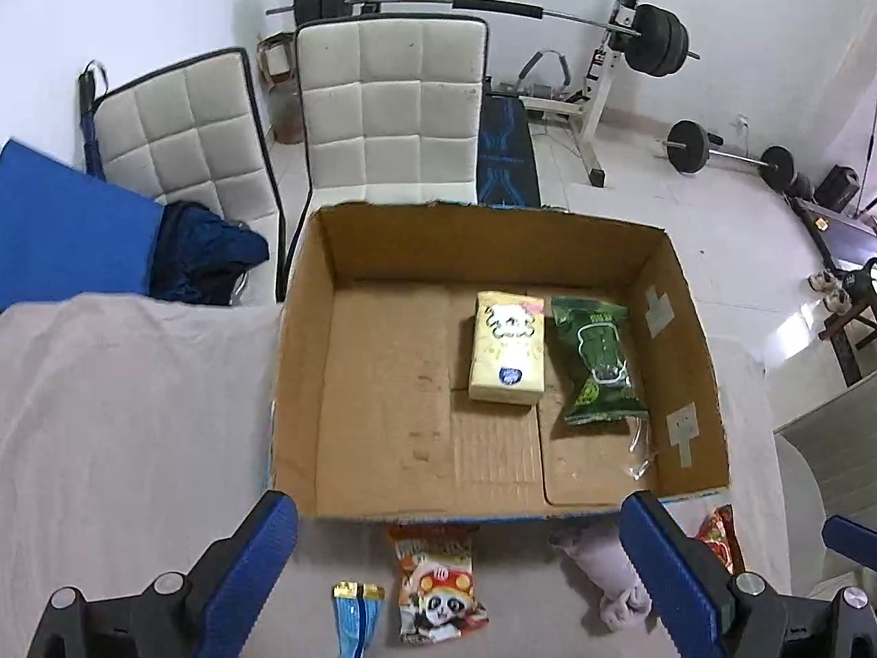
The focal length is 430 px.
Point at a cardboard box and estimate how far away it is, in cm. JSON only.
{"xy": [301, 346], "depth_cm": 29.7}
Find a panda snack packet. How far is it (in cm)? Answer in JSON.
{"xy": [440, 585], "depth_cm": 28.5}
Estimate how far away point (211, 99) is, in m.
0.538
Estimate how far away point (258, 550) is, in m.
0.084
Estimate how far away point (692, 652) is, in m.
0.062
